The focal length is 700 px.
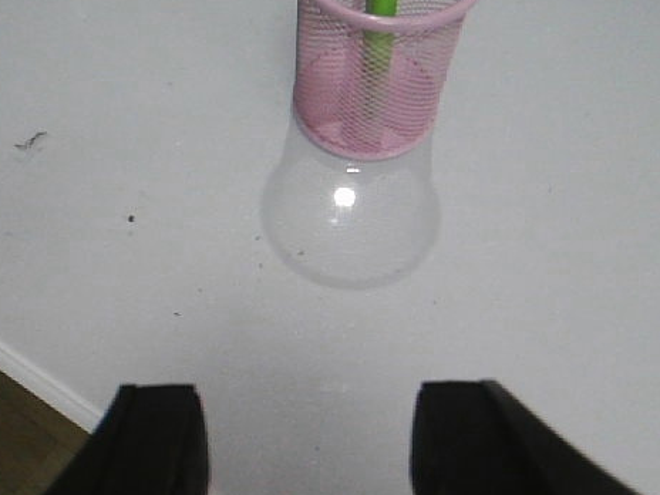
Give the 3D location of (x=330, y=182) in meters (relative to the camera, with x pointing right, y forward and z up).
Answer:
(0.000, 0.370, 0.034)

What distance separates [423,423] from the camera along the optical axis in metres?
0.105

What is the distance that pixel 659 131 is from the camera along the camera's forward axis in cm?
40.1

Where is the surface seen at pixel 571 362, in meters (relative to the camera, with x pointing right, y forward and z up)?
(0.111, 0.331, -0.053)

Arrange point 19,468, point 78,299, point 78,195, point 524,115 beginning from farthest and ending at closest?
1. point 19,468
2. point 524,115
3. point 78,195
4. point 78,299

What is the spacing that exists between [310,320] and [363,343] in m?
0.027

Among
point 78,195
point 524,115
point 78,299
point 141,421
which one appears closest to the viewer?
point 141,421

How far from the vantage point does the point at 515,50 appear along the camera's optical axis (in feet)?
1.395

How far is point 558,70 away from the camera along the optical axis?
0.419m

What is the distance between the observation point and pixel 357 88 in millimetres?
330

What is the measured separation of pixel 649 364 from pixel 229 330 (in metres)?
0.194

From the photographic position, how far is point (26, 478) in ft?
3.180

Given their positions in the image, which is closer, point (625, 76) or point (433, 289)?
point (433, 289)

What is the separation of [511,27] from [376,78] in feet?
0.503

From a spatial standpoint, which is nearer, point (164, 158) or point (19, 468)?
point (164, 158)

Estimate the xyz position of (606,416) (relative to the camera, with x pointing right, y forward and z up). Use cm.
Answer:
(12.2, 31.9, -7.5)

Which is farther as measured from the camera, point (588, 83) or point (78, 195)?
point (588, 83)

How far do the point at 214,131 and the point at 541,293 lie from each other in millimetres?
189

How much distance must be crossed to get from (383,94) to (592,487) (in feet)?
0.879

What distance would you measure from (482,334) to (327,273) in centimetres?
7.8

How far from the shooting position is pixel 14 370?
0.309 metres

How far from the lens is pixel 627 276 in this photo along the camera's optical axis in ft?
1.164

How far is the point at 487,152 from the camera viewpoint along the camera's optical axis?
38.6 centimetres
